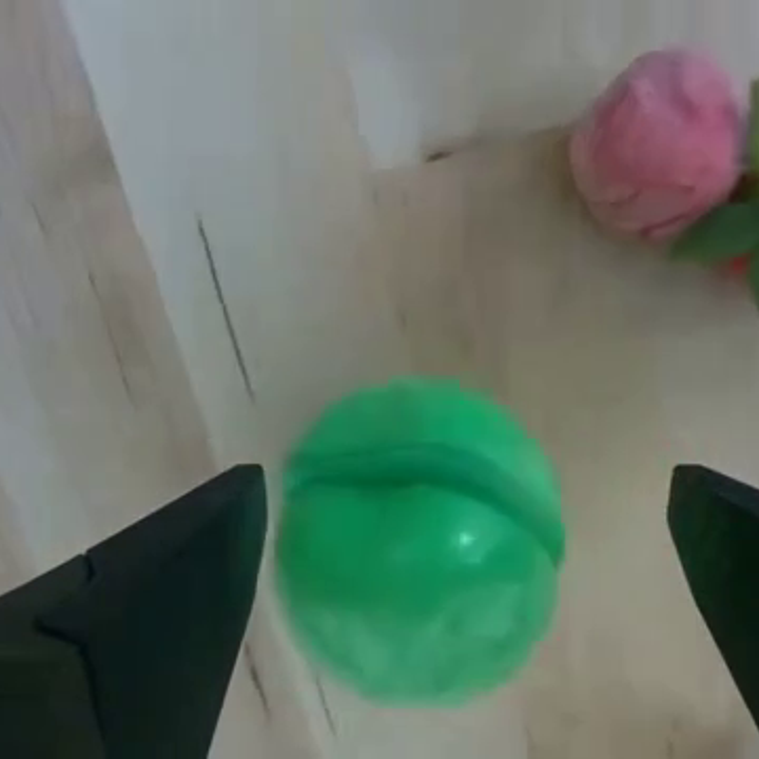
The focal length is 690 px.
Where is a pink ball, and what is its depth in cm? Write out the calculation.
Location: (658, 138)
Edges: (607, 91), (718, 203)
Apparent span = √((718 − 607)² + (203 − 91)²) = 158 px
Actual span ≈ 2.6 cm
Distance = focal length × actual span ÷ apparent span = 690 × 2.6 ÷ 158 = 11.4 cm
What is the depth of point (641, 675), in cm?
14.9
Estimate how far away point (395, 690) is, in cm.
10.9
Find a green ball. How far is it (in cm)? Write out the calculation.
Location: (422, 536)
Edges: (420, 380), (420, 703)
Apparent span = 703 − 380 = 323 px
Actual span ≈ 5.2 cm
Distance = focal length × actual span ÷ apparent span = 690 × 5.2 ÷ 323 = 11.1 cm
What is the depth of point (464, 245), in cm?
13.3
